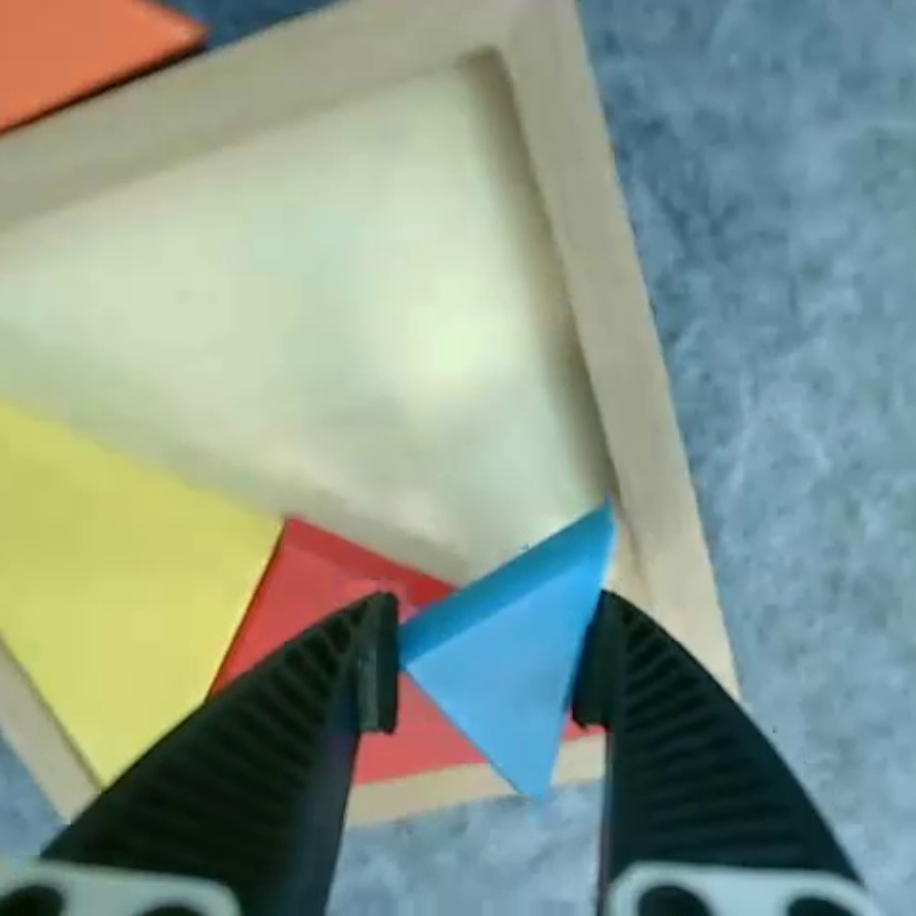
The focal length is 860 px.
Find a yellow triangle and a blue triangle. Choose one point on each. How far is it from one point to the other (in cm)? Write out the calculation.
Yellow triangle: at (113, 573), depth ~ 12.9 cm
Blue triangle: at (495, 649), depth ~ 10.9 cm
Gap in the image plane ~ 5.7 cm
Depth gap = 12.9 - 10.9 = 2.0 cm
Total distance = sqrt(gap in the image plane**2 + depth gap**2) = sqrt(5.7**2 + 2.0**2) = 6.0 cm
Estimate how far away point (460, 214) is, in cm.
11.2
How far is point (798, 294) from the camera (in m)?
0.118
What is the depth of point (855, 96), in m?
0.107
